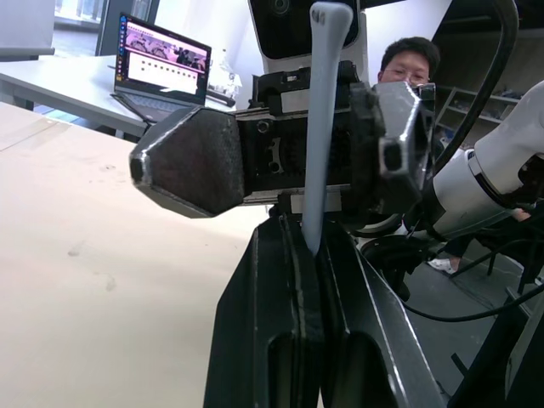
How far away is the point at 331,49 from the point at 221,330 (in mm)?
57

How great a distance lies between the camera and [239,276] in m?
0.068

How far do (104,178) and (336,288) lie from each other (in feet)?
1.516

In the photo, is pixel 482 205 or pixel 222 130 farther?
pixel 482 205

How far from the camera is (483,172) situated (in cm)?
24.6

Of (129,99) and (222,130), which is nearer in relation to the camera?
(222,130)

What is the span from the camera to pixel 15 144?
1.468 feet

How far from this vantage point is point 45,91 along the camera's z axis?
0.850m

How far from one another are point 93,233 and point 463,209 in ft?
1.129

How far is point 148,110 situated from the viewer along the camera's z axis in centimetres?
95.6

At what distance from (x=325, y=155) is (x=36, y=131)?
1.923 feet

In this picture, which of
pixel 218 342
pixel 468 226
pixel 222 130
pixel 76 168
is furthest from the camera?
pixel 76 168

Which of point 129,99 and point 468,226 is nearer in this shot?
point 468,226

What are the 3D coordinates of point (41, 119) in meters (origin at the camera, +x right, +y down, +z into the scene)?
(-0.383, -0.140, 0.558)

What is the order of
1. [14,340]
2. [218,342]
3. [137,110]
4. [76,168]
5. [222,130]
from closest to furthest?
1. [218,342]
2. [222,130]
3. [14,340]
4. [76,168]
5. [137,110]

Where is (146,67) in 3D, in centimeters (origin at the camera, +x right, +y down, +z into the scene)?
(-38.8, -43.1, 105.7)

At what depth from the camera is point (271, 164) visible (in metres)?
0.124

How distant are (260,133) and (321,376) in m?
0.084

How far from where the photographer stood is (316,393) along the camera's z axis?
0.061m

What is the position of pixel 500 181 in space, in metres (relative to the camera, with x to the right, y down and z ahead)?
(0.169, -0.015, 0.238)

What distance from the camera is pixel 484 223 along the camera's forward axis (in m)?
0.266

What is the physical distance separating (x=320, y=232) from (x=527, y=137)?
0.225 meters

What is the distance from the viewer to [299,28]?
5.43 inches
